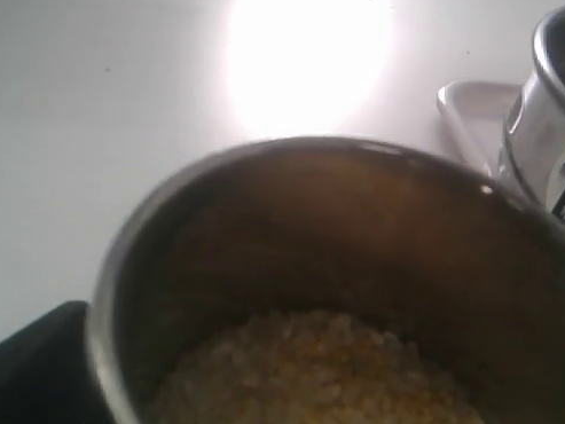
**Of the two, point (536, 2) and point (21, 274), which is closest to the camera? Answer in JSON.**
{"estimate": "point (21, 274)"}

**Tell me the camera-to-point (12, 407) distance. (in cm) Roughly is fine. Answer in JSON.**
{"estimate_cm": 9}

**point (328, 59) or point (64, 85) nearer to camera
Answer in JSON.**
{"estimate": "point (64, 85)"}

